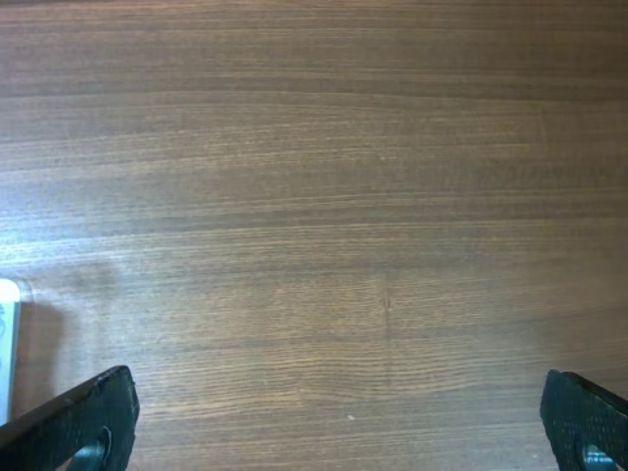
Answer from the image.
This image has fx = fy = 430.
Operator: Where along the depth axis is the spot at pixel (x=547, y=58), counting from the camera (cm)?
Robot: 40.3 centimeters
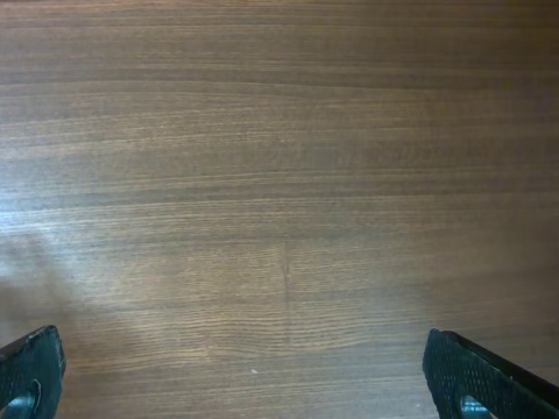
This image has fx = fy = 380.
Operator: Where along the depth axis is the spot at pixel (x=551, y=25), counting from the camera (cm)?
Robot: 46.3 centimeters
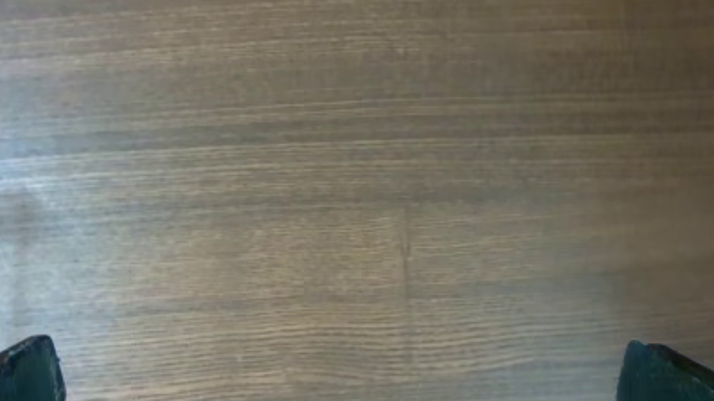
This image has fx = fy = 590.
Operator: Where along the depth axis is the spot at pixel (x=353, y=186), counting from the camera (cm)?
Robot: 36.9 centimeters
